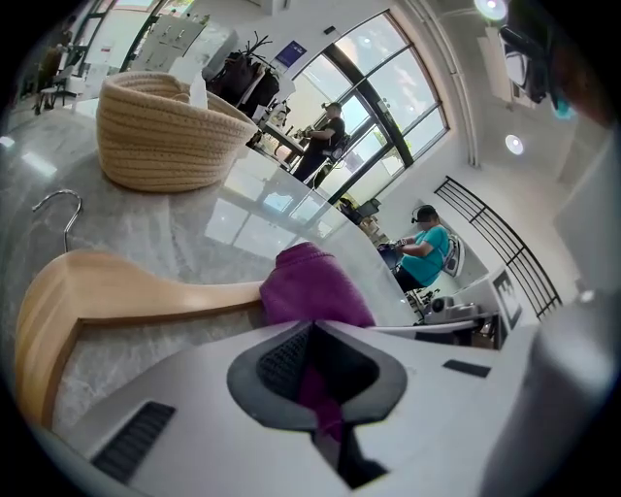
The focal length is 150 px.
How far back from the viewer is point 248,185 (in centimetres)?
24.2

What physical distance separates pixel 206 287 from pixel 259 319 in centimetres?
5.0

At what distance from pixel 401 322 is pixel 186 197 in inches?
21.32

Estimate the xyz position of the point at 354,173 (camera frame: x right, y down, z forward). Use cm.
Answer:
(116.0, -194.9, 340.1)

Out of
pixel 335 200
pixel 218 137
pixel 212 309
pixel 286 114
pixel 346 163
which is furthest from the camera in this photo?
pixel 335 200

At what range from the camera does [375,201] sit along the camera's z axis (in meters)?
3.229

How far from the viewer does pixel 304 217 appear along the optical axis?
328 mm

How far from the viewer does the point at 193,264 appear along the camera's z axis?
0.327 feet

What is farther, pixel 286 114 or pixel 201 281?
pixel 286 114

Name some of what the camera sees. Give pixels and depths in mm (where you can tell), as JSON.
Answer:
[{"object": "purple cloth", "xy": [315, 291], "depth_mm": 119}, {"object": "woven basket", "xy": [165, 132]}, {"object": "wooden hanger", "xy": [116, 291]}]

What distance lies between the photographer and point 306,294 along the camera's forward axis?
0.119 metres

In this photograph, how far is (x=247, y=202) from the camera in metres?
0.209

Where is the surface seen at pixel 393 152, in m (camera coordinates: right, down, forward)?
(2.193, -2.522, 3.102)

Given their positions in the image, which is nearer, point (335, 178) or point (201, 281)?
point (201, 281)

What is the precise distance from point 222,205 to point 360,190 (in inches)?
166.45

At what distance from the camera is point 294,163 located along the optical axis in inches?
106.74

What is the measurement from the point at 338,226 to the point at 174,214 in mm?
453

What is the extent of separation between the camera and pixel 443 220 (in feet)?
11.105
